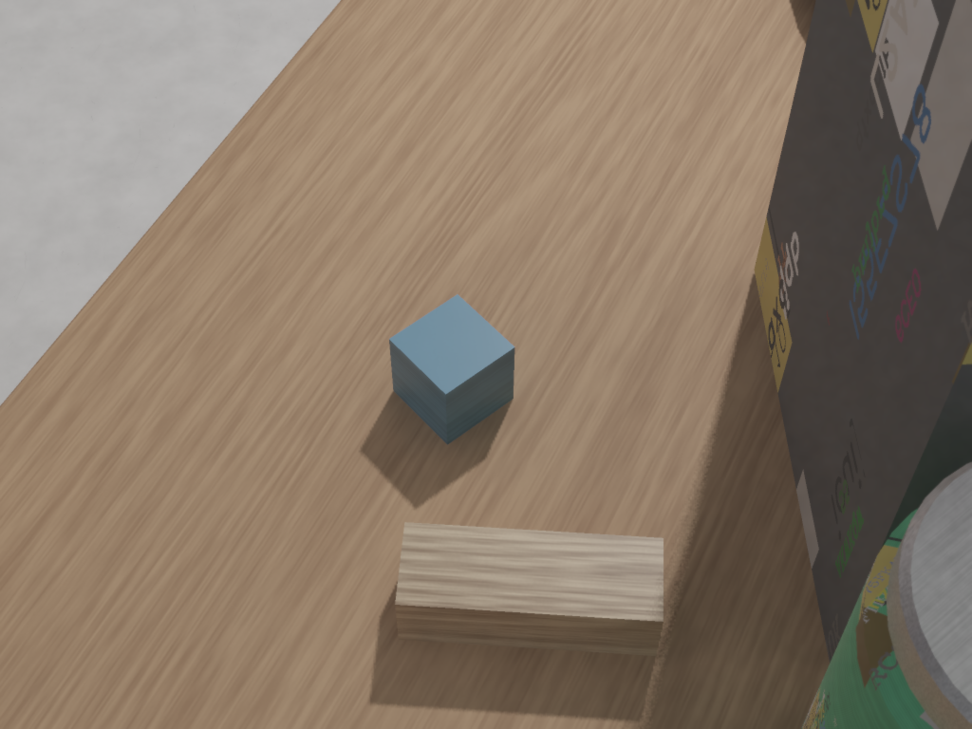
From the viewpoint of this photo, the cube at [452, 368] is 0.47 m away.
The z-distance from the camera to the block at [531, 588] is 0.43 m.
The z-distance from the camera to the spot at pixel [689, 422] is 0.49 m.
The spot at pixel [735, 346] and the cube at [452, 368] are 0.11 m apart.
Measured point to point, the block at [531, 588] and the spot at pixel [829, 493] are 0.09 m apart.
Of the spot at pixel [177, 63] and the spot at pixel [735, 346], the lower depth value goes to the spot at pixel [735, 346].
